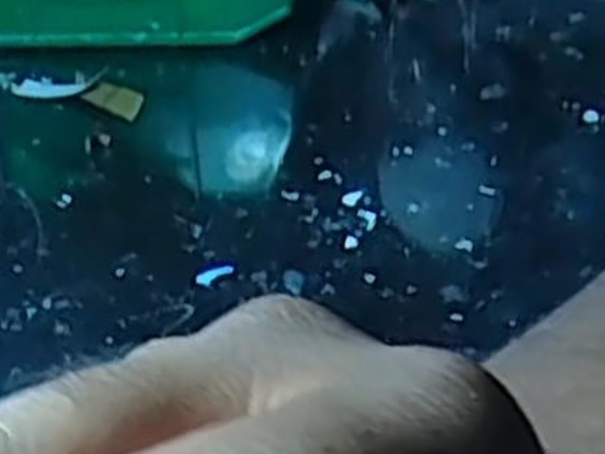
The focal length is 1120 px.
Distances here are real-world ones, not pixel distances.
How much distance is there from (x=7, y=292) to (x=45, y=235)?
3.6cm

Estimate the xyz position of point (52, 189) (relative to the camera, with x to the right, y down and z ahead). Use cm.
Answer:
(-9.8, -1.5, 43.4)

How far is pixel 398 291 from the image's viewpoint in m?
0.366

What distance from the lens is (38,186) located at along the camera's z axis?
0.437 m

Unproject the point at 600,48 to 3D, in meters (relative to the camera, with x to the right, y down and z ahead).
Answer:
(0.132, -0.080, 0.511)

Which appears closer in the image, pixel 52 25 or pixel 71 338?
pixel 71 338

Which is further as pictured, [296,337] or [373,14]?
[373,14]

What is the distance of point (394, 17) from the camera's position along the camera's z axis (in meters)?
0.565

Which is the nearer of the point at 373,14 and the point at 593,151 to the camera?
the point at 593,151

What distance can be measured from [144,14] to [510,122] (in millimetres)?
188

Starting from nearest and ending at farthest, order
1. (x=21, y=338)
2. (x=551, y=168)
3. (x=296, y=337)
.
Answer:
(x=296, y=337) < (x=21, y=338) < (x=551, y=168)

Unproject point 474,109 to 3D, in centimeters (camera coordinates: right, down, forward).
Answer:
(7.0, -4.8, 46.8)

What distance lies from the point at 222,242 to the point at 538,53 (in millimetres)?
200

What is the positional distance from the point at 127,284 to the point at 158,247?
0.022 meters

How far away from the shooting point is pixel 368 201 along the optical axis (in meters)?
0.409

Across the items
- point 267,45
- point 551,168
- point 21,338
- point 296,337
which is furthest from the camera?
point 267,45

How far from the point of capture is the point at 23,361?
0.343 metres

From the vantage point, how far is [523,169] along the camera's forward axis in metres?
0.425

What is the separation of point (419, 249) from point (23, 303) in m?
0.134

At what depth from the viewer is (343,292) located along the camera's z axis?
1.209 feet

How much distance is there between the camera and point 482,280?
367 mm

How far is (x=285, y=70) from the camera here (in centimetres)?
51.6

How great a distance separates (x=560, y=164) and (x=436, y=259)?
80 mm
